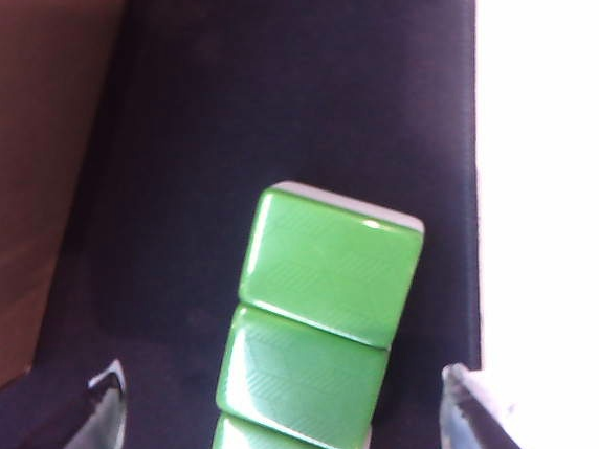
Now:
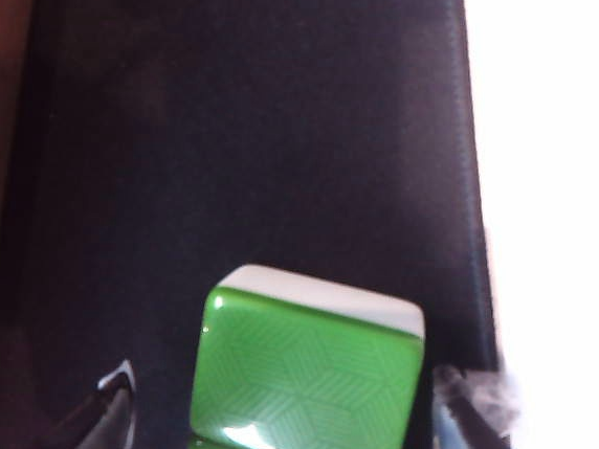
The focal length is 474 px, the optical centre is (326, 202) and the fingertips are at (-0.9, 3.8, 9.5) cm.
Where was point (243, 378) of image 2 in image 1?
[283, 257]
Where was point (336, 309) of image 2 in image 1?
[358, 210]
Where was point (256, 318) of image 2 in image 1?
[297, 212]
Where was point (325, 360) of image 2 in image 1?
[347, 245]
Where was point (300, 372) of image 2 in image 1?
[327, 253]
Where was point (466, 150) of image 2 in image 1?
[467, 99]
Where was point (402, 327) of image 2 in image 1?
[407, 224]
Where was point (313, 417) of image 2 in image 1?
[335, 288]
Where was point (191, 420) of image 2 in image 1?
[239, 289]
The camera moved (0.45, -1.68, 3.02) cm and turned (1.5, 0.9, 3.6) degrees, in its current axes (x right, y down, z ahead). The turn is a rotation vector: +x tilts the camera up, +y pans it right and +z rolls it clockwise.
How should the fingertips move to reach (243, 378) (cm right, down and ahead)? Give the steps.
In image 1: (283, 257)
Lens distortion: small
With the camera's turn undone = (283, 257) rotated by (-1.5, -0.9, -3.6) degrees = (279, 273)
Disparity in y = 273 - 378 = -105 px
Pixels from centre = 273 - 202 = 71 px
Depth = (focal length * move down - pixels from centre * move ahead) / disparity = (474 * (-1.68) - 71 * 3.02) / (-105) = (-796.32 - 214.42) / (-105) = -1010.74 / (-105) = 9.6 cm
Right of the camera = (x - centre x) * depth / focal length = (243 - 326) * 9.6 / 474 = -1.7 cm
Down from the camera = (y - centre y) * depth / focal length = (378 - 202) * 9.6 / 474 = 3.6 cm
From the fingertips = (right, down, depth) - fingertips = (-1.7, 3.6, 9.6) - (-0.9, 3.8, 9.5) = (-0.8, -0.2, 0.1) cm
Between the fingers? yes
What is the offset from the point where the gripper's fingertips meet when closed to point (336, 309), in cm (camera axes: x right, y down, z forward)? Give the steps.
In image 1: (358, 210)
Lens distortion: small
With the camera's turn undone = (358, 210) rotated by (-1.5, -0.9, -3.6) degrees = (351, 221)
Disparity in y = 221 - 309 = -88 px
Pixels from centre = 221 - 202 = 19 px
Depth = (focal length * move down - pixels from centre * move ahead) / disparity = (474 * (-1.68) - 19 * 3.02) / (-88) = (-796.32 - 57.38) / (-88) = -853.7 / (-88) = 9.7 cm
Right of the camera = (x - centre x) * depth / focal length = (336 - 326) * 9.7 / 474 = 0.2 cm
Down from the camera = (y - centre y) * depth / focal length = (309 - 202) * 9.7 / 474 = 2.2 cm
From the fingertips = (right, down, depth) - fingertips = (0.2, 2.2, 9.7) - (-0.9, 3.8, 9.5) = (1.1, -1.6, 0.2) cm
Between the fingers? maybe
